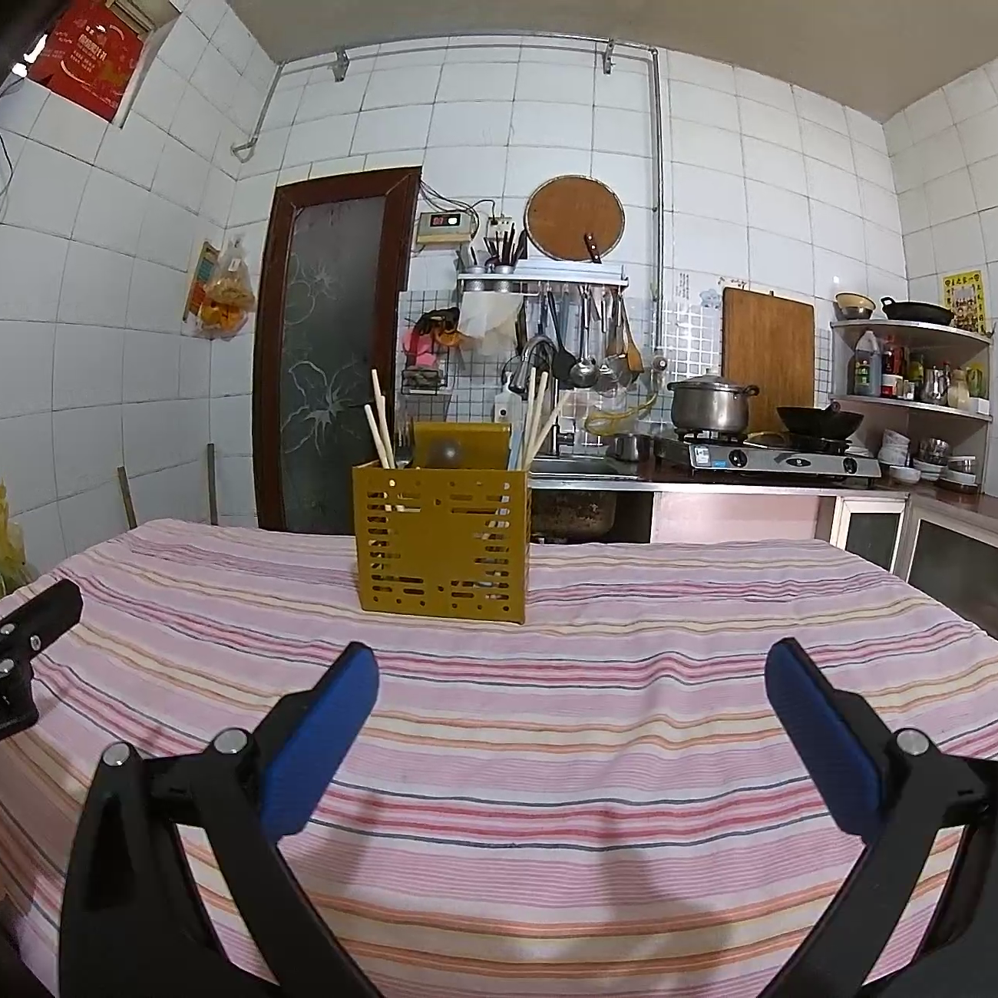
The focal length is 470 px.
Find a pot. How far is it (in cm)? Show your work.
Position in the image: (710, 403)
Endpoints: (672, 402), (748, 405)
Apparent span = √((748 - 672)² + (405 - 402)²) = 76 px
Real span ≈ 23.0 cm
Depth = focal length · real span / apparent span = 470 · 23.0 / 76 = 142.2 cm
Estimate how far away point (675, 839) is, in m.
0.168
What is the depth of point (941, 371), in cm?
138.0
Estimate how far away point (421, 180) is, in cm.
143.3
